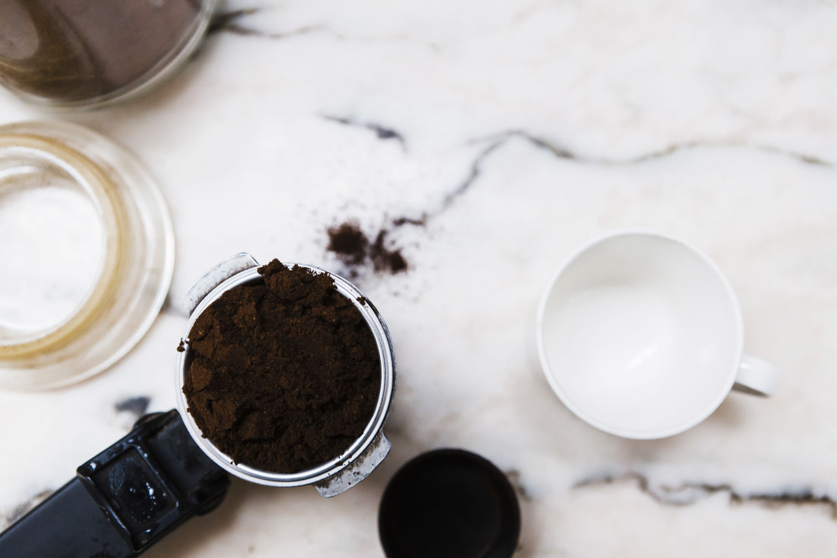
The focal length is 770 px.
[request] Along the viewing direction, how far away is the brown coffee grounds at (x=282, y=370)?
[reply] 19.1 centimeters
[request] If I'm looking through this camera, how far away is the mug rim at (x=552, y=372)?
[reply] 21.8 centimeters
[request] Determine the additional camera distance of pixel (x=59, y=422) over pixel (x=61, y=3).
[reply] 4.3 centimeters
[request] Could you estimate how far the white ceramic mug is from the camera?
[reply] 24.5 centimeters
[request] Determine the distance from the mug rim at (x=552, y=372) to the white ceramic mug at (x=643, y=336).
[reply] 4.5 centimeters
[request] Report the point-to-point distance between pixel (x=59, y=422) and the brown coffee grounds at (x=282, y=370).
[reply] 10.0 centimeters
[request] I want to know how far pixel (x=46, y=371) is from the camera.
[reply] 24.1 centimeters
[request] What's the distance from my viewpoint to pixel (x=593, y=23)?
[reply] 25.2 centimeters
